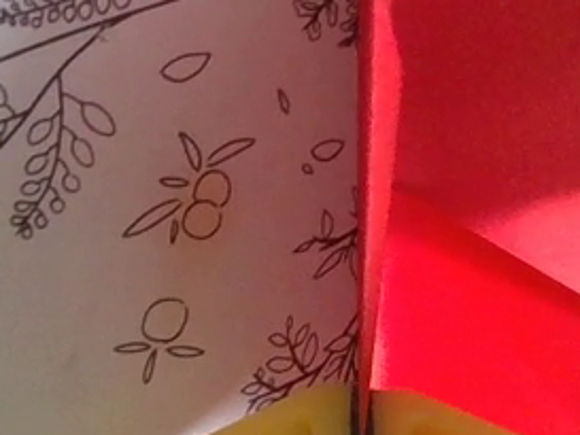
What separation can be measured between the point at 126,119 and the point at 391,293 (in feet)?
0.13

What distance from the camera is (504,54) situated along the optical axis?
0.341 feet

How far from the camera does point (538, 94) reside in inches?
4.18

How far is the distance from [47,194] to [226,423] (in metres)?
0.04

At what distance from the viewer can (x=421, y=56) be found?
10.2 cm

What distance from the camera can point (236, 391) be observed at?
0.362ft

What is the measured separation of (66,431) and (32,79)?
0.132ft

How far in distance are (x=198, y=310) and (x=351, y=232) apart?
0.081ft

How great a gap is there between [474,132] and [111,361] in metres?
0.05

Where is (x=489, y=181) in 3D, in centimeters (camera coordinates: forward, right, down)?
(10.8, 2.6, -0.5)

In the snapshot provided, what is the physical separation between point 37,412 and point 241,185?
0.115ft

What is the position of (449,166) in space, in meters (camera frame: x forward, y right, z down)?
(0.106, 0.021, -0.007)

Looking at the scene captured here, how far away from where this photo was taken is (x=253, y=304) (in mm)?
110

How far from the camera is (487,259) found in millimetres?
108

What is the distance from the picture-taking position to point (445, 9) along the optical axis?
0.330 ft

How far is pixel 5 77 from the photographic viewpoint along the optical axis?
0.291ft

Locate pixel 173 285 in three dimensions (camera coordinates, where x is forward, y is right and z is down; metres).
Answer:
(0.103, -0.014, 0.008)

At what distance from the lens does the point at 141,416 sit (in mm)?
104
